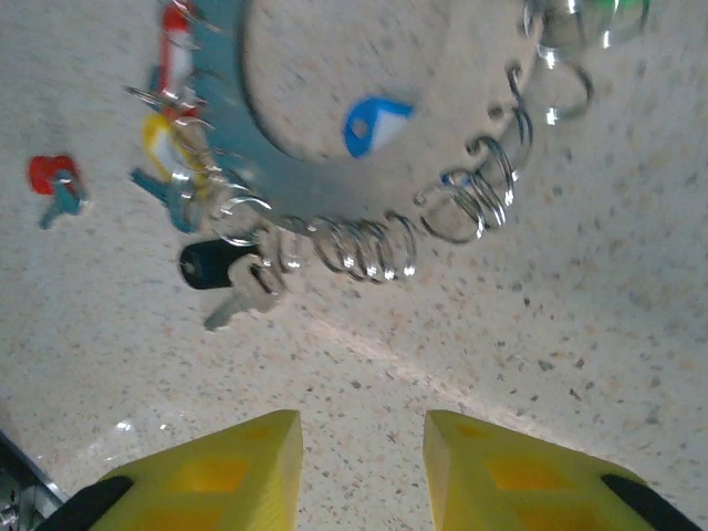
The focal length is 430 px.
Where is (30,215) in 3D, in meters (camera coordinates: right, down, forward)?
(-0.204, -0.034, 0.269)

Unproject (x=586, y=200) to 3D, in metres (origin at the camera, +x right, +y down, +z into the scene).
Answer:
(0.067, -0.020, 0.125)

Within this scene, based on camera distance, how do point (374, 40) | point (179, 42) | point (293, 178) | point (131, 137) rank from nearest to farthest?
point (374, 40) → point (293, 178) → point (179, 42) → point (131, 137)

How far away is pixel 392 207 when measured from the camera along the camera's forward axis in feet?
0.504

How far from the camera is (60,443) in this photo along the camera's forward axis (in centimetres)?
29.2

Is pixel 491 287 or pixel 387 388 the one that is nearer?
pixel 491 287

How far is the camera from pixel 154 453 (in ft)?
0.795

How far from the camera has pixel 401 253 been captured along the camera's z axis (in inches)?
6.09

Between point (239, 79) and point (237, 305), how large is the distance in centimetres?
9.6

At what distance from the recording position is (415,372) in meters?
0.159

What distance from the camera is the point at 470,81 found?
0.444ft

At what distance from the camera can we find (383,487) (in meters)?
0.172

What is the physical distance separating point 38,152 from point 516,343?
0.927ft

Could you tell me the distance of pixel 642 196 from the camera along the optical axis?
118 millimetres

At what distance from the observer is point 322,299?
17.3 cm

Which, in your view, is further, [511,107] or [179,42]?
[179,42]

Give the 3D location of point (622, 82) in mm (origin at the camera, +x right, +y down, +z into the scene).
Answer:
(73, -51, 117)

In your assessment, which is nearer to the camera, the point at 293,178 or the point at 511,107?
the point at 511,107

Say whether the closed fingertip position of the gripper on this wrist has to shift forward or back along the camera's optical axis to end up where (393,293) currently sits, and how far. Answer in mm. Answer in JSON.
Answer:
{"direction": "forward", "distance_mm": 65}

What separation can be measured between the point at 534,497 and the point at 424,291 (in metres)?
0.097

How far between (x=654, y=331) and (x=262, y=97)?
158 mm

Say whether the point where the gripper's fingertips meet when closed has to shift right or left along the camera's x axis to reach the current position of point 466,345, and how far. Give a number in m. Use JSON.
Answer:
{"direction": "right", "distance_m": 0.036}

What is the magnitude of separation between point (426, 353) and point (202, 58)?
0.501 ft

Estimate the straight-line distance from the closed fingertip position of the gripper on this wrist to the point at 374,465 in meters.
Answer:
0.091

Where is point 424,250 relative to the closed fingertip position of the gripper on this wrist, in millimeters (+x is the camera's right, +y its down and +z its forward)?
(22, -41, 57)

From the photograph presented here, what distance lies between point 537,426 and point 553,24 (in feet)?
0.402

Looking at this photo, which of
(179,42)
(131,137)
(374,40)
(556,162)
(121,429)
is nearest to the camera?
(556,162)
